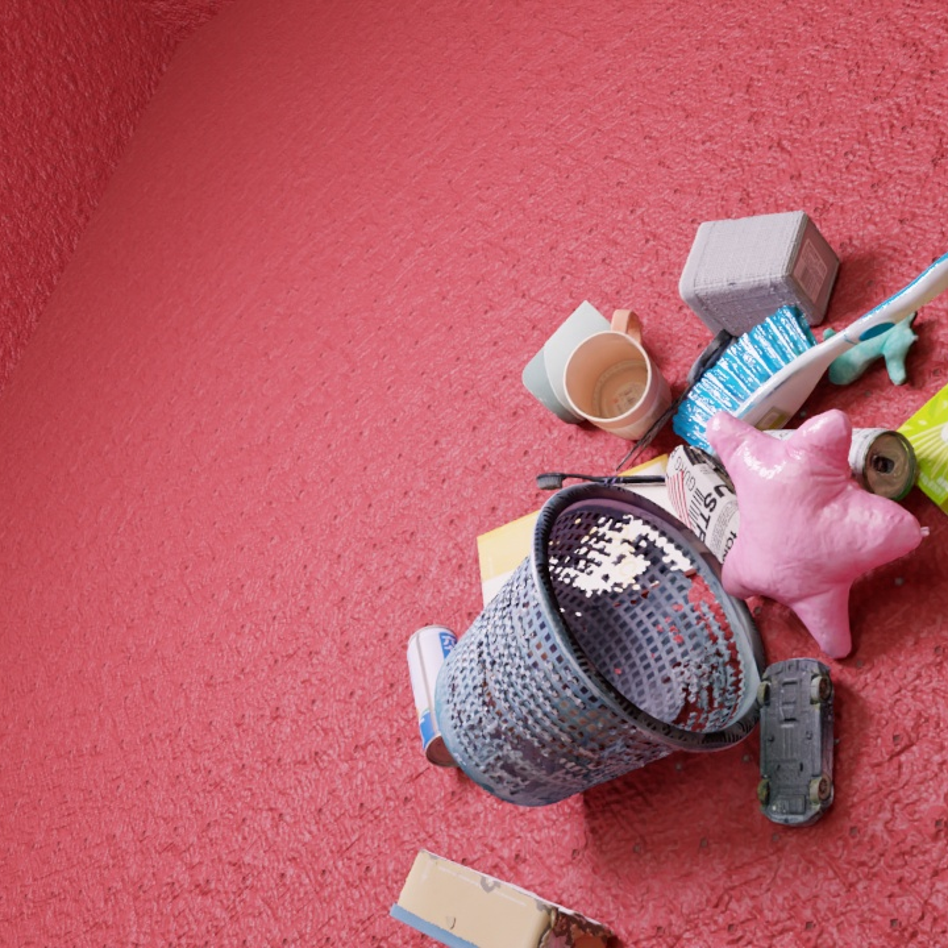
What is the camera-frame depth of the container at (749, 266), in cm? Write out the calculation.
Edge pixels: (680, 275), (836, 275)
Real span parallel to the image plane ≈ 14.5 cm
Apparent span = 836 − 680 = 156 px
Focal length ≈ 1210 px
Depth = focal length × real span / apparent span = 1210 × 14.5 / 156 = 112.5 cm
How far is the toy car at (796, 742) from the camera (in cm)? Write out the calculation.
Edge pixels: (799, 658), (794, 825)
Real span parallel to the image plane ≈ 12.0 cm
Apparent span = √((799 − 794)² + (825 − 658)²) = 167 px
Depth = focal length × real span / apparent span = 1210 × 12.0 / 167 = 86.9 cm
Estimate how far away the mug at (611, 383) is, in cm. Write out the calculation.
Edge pixels: (567, 396), (641, 325)
Real span parallel to the image plane ≈ 9.7 cm
Apparent span = √((641 − 567)² + (396 − 325)²) = 103 px
Depth = focal length × real span / apparent span = 1210 × 9.7 / 103 = 114.0 cm
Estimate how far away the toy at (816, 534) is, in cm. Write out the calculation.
Edge pixels: (833, 409), (833, 659)
Real span parallel to the image plane ≈ 18.4 cm
Apparent span = 659 − 409 = 250 px
Depth = focal length × real span / apparent span = 1210 × 18.4 / 250 = 89.1 cm
